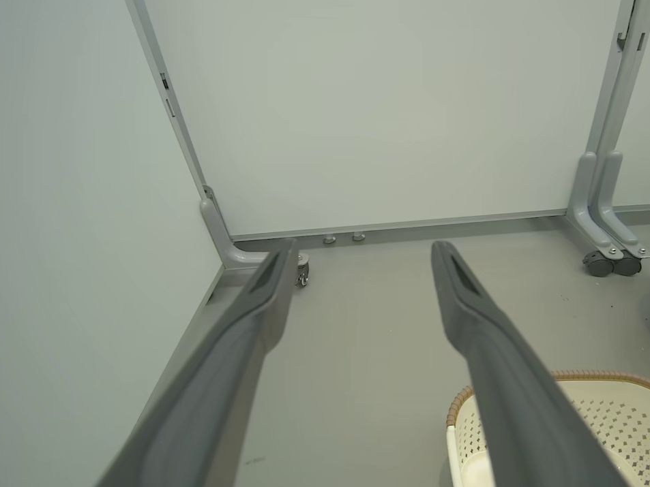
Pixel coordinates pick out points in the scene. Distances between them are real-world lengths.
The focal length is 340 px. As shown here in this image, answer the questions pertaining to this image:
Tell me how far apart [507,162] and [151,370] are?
86.4 centimetres

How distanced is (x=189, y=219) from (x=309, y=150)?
1.015 ft

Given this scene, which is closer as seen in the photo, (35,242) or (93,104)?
(35,242)

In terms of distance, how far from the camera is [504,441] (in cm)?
5.8

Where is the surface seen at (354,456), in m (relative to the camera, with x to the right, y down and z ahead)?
(0.047, 0.332, 0.523)

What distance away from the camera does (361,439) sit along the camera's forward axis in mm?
542

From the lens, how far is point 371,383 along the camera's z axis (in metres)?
0.618

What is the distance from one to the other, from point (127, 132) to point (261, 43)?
1.059ft

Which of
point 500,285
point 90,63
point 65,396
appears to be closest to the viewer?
point 65,396

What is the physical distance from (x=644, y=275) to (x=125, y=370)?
1063mm

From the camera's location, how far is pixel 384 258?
900 millimetres

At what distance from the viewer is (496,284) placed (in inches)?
29.87

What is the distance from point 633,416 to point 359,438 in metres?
0.392

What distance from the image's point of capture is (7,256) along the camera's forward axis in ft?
1.194

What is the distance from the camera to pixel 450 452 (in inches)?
13.61

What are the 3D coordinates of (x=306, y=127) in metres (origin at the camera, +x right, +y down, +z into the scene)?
(-0.040, -0.268, 0.768)

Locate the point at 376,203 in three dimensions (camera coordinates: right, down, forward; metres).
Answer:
(0.139, -0.105, 0.869)

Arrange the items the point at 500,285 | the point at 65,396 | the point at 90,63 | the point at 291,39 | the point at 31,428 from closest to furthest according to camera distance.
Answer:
the point at 31,428, the point at 65,396, the point at 90,63, the point at 291,39, the point at 500,285

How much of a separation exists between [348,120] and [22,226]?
23.47 inches

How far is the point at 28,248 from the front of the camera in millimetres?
386

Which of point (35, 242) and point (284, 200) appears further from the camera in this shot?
point (284, 200)

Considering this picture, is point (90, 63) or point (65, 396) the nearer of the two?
point (65, 396)

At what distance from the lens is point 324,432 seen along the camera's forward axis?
563 millimetres
